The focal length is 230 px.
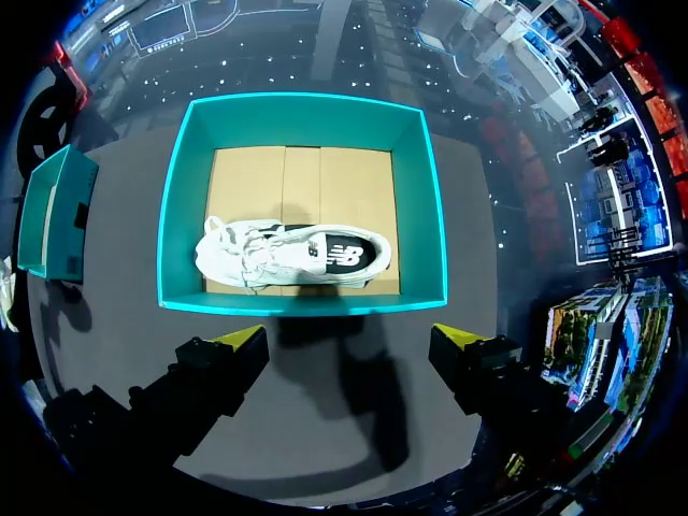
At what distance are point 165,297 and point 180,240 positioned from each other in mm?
88

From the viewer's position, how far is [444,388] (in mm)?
405

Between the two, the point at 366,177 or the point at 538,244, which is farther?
the point at 538,244

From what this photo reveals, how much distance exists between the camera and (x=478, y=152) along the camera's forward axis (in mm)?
516

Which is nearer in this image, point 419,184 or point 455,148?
point 419,184

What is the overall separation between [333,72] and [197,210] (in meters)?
0.453

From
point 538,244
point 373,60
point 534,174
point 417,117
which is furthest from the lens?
point 534,174

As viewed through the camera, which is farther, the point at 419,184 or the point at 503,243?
the point at 503,243

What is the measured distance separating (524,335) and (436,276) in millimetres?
484

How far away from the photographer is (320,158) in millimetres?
403

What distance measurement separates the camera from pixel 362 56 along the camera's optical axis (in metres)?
0.477

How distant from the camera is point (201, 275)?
0.329 metres

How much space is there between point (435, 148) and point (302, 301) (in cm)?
44.7

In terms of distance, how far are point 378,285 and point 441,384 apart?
0.276 meters

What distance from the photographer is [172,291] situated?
0.226 m

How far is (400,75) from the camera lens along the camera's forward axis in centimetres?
49.4

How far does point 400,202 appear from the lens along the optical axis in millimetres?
405

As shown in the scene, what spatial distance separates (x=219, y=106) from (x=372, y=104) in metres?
0.236

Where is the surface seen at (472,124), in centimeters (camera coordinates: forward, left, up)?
(52.9, -36.5, 36.5)

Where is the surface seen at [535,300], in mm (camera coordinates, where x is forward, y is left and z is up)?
(507, -569, -160)

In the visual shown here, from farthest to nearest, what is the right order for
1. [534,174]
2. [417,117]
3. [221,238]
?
1. [534,174]
2. [417,117]
3. [221,238]

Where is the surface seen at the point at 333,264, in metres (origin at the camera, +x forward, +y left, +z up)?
(0.338, 0.022, -0.025)

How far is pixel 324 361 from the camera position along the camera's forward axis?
364 millimetres
